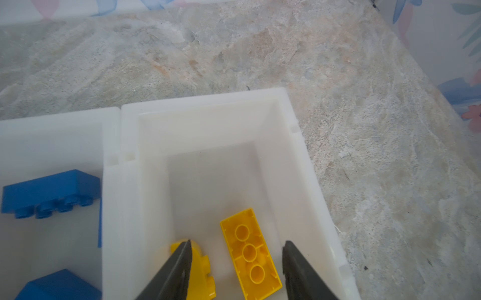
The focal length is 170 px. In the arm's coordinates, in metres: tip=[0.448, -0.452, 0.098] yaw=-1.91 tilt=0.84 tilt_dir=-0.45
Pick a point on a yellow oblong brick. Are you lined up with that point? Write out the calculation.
Yellow oblong brick: pixel (251, 253)
Going straight down, the gripper lands at: (227, 241)
Offset right in the image ≈ 0.021 m
Offset up in the image ≈ -0.008 m
Image right, in the arm's axes = (cos(yaw), sin(yaw)) = (cos(-1.91), sin(-1.91)) = (-0.333, -0.943)
Image up, in the arm's axes = (-sin(yaw), cos(yaw)) = (0.943, -0.333)
Move = offset right · image right + offset up · image up = 0.021 · (-0.333, -0.943) + (-0.008) · (0.943, -0.333) = (-0.015, -0.017) m
Target = tip + move = (0.448, -0.452) + (-0.015, -0.017) = (0.433, -0.469) m
Length of the move = √((-0.015)² + (-0.017)²) = 0.023 m
Lined up (within 0.02 m)? 0.023 ≥ 0.02, so no
